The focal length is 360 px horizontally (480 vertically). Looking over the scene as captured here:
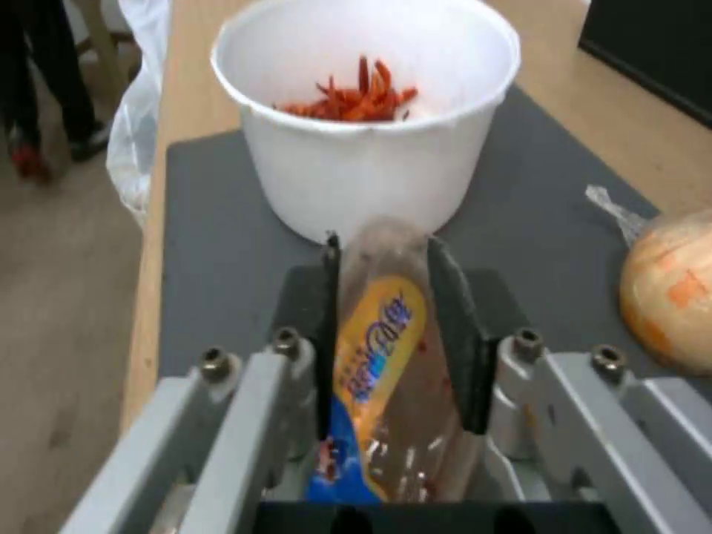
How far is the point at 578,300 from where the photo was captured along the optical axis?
0.805 ft

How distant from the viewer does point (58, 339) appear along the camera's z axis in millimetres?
1138

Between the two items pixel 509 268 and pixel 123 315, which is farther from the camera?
pixel 123 315

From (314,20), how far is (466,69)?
15.7 cm

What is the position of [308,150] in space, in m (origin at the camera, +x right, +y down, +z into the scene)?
(-0.031, -0.056, 0.235)

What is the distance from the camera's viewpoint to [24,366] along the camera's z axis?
1.09m

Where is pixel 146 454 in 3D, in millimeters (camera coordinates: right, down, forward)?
(-36, 24, 62)

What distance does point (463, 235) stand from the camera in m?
0.28

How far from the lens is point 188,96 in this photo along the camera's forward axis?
1.434 feet

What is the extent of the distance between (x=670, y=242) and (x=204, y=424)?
26.0 cm

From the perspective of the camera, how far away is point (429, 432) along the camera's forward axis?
0.20 meters

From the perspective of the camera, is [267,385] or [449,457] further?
[449,457]

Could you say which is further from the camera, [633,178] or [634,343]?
[633,178]

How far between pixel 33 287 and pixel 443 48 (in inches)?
60.53

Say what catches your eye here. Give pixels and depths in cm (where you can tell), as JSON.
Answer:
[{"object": "beige ball", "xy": [667, 296], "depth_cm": 21.2}, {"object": "white bowl", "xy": [371, 162], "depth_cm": 23.4}, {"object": "clear plastic tray", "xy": [383, 334]}]

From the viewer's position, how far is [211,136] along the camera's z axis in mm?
383

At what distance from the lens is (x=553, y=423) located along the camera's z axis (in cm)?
7.3

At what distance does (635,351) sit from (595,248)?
0.07m
